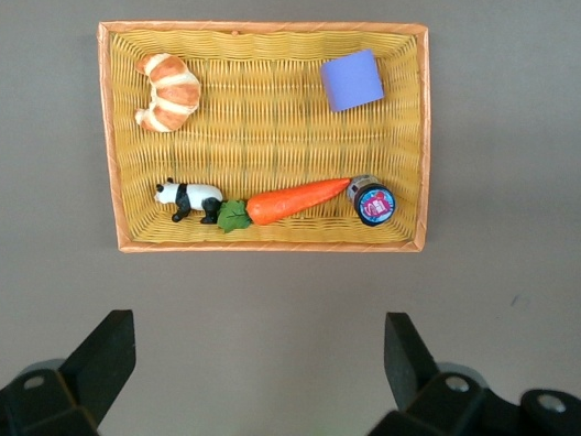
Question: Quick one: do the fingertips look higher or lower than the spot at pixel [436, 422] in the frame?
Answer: higher

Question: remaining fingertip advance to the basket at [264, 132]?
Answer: 42.6 centimetres

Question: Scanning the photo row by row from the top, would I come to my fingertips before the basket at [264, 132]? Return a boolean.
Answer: false

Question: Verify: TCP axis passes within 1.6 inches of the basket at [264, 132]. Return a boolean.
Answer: false

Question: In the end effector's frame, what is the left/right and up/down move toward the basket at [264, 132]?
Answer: 2.0 centimetres to the left; 8.5 centimetres up

